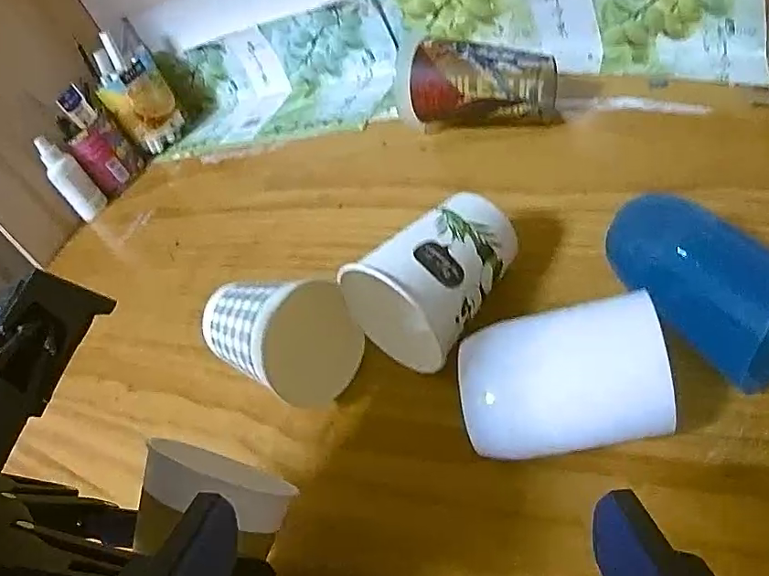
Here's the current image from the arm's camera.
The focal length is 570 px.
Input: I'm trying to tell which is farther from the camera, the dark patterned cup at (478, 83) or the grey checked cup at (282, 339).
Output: the dark patterned cup
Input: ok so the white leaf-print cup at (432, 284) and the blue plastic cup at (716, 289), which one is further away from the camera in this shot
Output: the white leaf-print cup
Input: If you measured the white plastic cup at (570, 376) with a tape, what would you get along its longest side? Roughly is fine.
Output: 3 inches
